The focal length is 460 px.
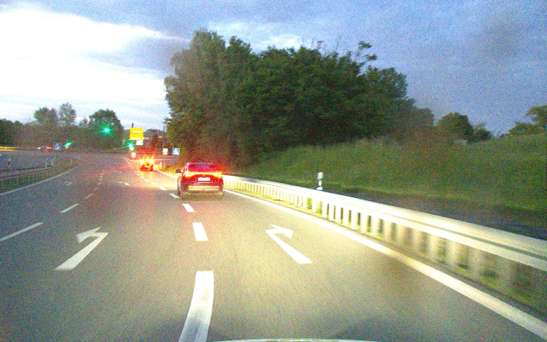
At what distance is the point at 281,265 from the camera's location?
728 centimetres

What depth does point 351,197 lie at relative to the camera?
45.5ft

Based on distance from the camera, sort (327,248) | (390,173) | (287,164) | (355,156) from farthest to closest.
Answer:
(287,164)
(355,156)
(390,173)
(327,248)

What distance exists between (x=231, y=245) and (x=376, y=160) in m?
8.86

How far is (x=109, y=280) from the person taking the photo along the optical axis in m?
6.21

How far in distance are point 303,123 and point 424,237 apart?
85.2 feet

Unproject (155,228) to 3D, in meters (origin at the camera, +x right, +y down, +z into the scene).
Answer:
(-3.07, 1.45, 11.54)

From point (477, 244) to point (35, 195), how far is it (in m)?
21.2

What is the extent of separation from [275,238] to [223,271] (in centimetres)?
325

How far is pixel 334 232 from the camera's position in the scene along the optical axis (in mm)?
10742

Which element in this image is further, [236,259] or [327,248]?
[327,248]

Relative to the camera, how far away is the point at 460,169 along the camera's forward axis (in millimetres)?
11741

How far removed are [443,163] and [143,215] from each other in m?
8.94

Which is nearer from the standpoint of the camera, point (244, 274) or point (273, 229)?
point (244, 274)

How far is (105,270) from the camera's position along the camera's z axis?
680cm

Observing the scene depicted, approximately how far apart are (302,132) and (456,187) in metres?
23.2

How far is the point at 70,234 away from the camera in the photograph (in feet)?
34.3

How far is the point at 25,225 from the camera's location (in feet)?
39.0

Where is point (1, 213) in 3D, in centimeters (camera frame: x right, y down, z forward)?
(-876, 136, 1457)

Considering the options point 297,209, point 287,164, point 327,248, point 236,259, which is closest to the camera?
point 236,259

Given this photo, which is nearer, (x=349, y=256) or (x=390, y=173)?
(x=349, y=256)

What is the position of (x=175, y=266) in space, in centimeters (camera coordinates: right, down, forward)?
(-159, 146, 717)

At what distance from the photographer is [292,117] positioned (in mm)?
33071
